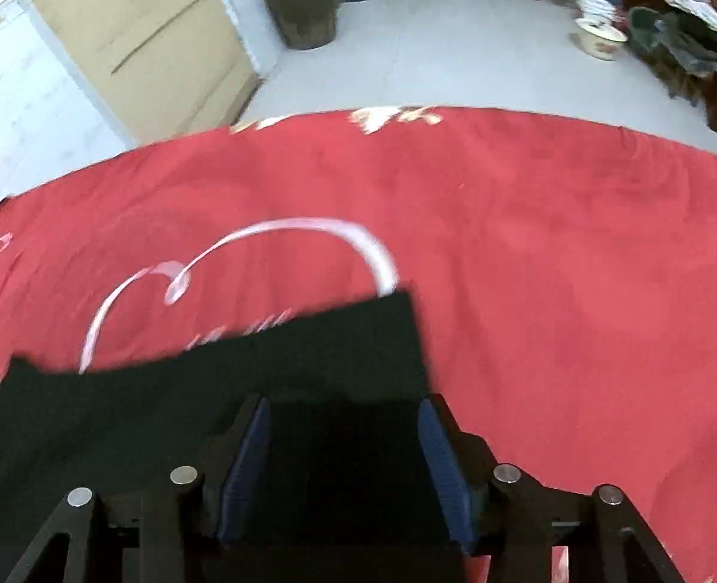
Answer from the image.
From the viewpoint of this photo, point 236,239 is 8.7 in away.
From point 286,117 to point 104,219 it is 7.9 in.
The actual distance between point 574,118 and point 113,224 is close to 16.0 in.
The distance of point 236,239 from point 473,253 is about 5.6 in.
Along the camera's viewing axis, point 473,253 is 7.3 in out.
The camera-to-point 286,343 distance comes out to 6.5 in.
